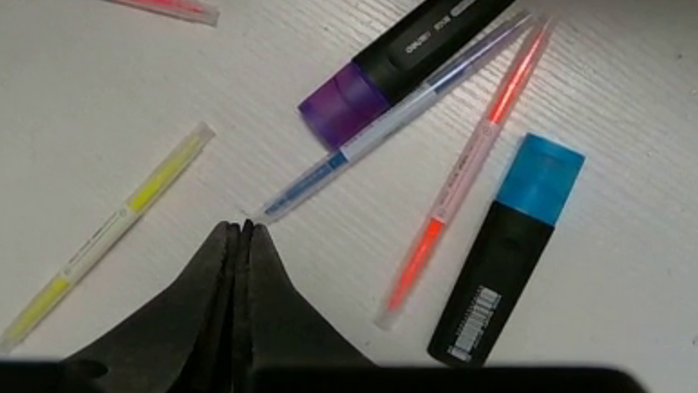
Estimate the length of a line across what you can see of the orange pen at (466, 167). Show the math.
Actual size ≈ 15.4 cm
Edges: (379, 325), (549, 18)
Size in pixels = √((549 - 379)² + (325 - 18)²) = 351 px
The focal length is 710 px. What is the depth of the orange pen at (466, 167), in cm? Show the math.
Depth = focal length · actual size / size in pixels = 710 · 15.4 / 351 = 31.2 cm
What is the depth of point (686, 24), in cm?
29.7
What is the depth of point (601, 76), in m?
0.303
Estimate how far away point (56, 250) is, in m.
0.350
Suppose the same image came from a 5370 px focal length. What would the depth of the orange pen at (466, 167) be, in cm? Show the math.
Depth = focal length · actual size / size in pixels = 5370 · 15.4 / 351 = 235.6 cm
